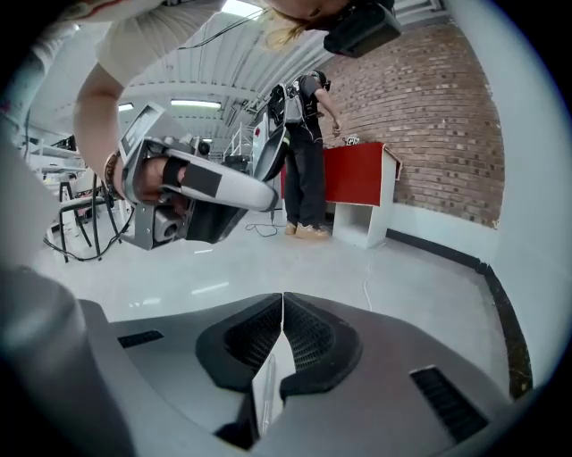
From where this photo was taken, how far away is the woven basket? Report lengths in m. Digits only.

Not in frame

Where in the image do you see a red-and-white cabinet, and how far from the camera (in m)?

<363, 193>, 0.809 metres

